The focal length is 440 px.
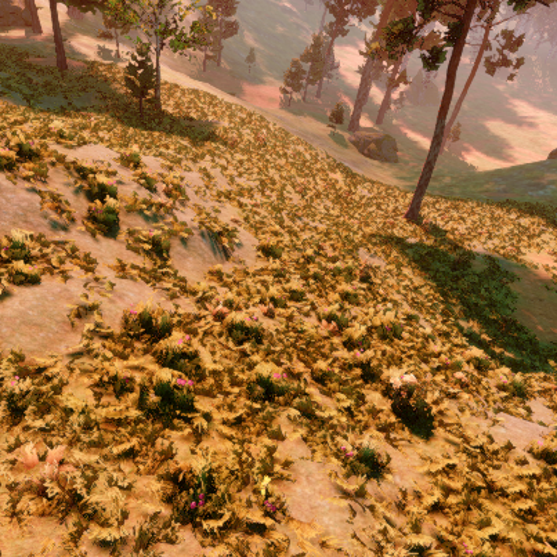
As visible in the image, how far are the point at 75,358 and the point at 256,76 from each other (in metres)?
78.2

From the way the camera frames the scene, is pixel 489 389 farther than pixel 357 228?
No

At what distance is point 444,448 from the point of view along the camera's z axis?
635cm

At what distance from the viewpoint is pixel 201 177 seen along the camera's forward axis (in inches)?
666

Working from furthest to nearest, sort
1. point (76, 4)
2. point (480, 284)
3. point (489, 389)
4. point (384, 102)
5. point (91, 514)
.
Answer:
point (384, 102) > point (76, 4) > point (480, 284) > point (489, 389) > point (91, 514)

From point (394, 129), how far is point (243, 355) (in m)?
72.3

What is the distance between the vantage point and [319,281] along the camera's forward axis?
13025mm

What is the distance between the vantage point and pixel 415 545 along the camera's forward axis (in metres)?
4.42

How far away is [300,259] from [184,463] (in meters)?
10.0

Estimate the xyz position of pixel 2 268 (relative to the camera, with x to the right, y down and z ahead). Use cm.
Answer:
(-390, -13, 597)

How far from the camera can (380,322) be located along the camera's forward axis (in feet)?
32.8

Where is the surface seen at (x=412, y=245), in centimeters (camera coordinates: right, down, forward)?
(615, -143, 2142)

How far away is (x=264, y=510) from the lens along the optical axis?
4.10 metres

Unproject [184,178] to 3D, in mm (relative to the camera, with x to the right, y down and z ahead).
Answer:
(-3286, -3361, 15424)

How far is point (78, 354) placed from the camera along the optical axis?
5.48 metres

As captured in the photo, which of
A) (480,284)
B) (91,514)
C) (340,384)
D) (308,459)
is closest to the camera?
(91,514)

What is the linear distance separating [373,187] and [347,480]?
32484 millimetres

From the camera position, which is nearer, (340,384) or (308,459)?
(308,459)

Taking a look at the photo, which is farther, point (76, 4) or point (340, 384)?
point (76, 4)

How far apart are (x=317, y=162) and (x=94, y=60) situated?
66.5ft

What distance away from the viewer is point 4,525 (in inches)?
130

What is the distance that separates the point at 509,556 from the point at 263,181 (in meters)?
20.9

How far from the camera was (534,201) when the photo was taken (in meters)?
36.0
